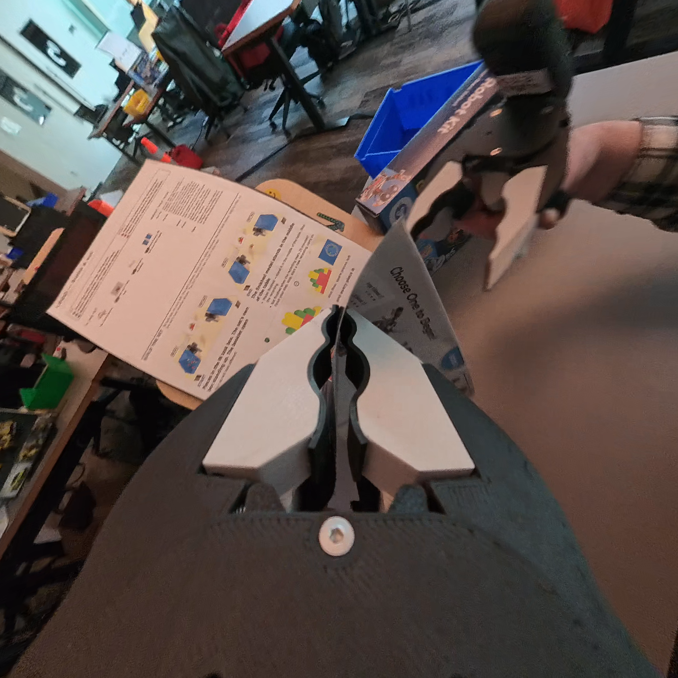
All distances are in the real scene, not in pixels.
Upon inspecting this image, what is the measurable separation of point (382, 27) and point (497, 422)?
3.46 meters

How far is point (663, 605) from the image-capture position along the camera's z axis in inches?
11.64

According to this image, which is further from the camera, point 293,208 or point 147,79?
point 147,79

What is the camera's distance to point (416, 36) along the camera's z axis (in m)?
2.18

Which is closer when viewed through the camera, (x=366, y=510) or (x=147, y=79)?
(x=366, y=510)

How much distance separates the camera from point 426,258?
0.52m

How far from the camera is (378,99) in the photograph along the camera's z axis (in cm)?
214.1

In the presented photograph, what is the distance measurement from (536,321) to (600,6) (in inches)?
77.21

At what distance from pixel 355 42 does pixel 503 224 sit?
3435mm

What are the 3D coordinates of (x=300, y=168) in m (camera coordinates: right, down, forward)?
(-0.319, -1.417, 2.366)

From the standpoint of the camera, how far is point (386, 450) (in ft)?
0.22

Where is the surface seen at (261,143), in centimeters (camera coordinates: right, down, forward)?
(-80.2, -201.9, 294.4)

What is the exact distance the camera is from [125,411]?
2315mm

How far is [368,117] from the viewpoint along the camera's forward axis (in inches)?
84.02

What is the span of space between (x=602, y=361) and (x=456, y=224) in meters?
0.29

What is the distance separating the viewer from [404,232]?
0.366 ft

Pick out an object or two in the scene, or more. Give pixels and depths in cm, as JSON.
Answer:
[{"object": "plaid sleeve", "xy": [653, 170], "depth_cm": 25.5}, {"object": "grey table", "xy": [572, 385], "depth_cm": 39.9}, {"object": "thin booklet", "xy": [403, 304], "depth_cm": 14.4}, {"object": "wooden board", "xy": [288, 191], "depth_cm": 40.7}, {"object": "blue bin", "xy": [403, 113], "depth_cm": 73.1}, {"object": "blue toy box", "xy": [433, 146], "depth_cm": 38.6}]

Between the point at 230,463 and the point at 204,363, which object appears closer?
the point at 230,463
